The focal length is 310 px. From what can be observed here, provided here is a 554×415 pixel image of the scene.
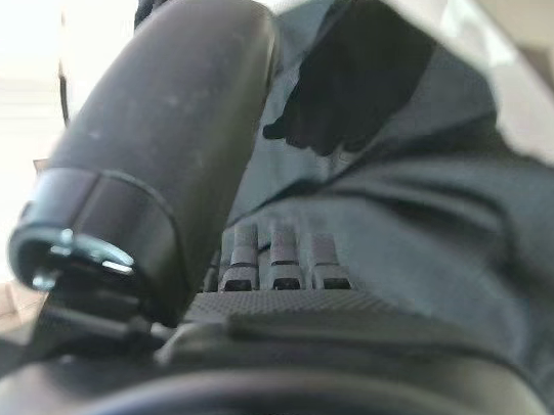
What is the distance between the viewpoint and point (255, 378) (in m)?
0.05

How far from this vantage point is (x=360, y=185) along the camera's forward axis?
27.3cm

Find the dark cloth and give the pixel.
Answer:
[421,227]

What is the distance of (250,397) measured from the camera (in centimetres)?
4.7

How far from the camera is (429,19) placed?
1.158 ft

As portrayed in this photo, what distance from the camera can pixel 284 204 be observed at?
0.28 meters

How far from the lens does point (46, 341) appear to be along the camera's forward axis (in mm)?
49

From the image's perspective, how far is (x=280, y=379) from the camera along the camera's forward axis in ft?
0.16

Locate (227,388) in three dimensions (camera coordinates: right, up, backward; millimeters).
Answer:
(-8, -28, -47)

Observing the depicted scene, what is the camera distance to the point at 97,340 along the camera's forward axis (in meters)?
0.05

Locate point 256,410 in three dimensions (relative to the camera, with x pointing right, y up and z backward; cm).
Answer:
(-0.3, -3.1, -4.6)
